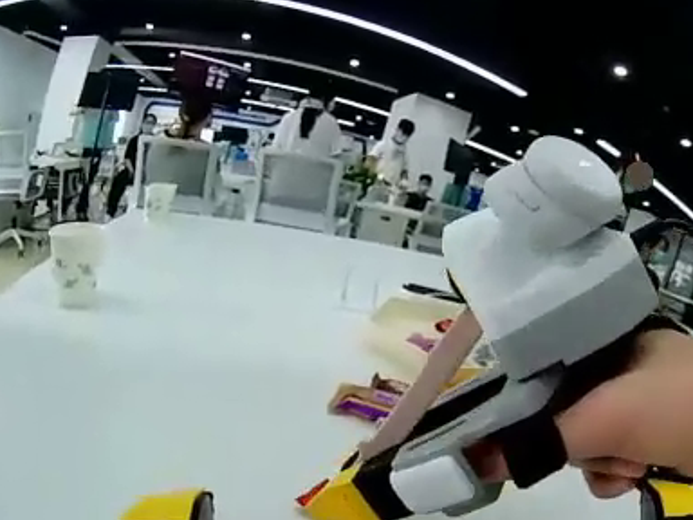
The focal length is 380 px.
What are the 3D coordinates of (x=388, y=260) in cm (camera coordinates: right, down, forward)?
(10.7, 0.2, 96.6)

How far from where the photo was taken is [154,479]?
0.591 feet

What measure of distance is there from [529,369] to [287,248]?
0.755m

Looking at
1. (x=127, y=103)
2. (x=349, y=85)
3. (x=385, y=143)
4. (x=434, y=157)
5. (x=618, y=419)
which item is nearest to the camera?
(x=618, y=419)

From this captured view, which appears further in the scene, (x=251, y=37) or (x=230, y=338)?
(x=251, y=37)

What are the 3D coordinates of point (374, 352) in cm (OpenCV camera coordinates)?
(3.0, 10.4, 42.1)

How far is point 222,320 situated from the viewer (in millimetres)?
417

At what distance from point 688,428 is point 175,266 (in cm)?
62.2

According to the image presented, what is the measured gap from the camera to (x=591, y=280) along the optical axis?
0.106 meters

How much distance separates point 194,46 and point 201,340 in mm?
5925

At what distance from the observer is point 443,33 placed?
3.539 meters

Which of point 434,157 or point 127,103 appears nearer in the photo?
point 127,103

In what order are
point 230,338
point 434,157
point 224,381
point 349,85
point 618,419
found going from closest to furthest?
1. point 618,419
2. point 224,381
3. point 230,338
4. point 434,157
5. point 349,85

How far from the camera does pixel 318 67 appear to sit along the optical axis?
513.2 cm

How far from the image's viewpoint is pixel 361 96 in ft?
19.348

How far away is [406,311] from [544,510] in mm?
350

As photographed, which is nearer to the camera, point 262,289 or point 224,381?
point 224,381

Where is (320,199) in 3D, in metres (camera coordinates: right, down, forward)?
(-0.142, -0.317, 1.994)

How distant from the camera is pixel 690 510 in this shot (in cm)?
5.0

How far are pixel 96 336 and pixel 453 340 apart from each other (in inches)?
13.29

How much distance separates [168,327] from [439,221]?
3058mm

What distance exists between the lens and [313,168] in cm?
192.4

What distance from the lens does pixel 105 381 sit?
0.837 feet
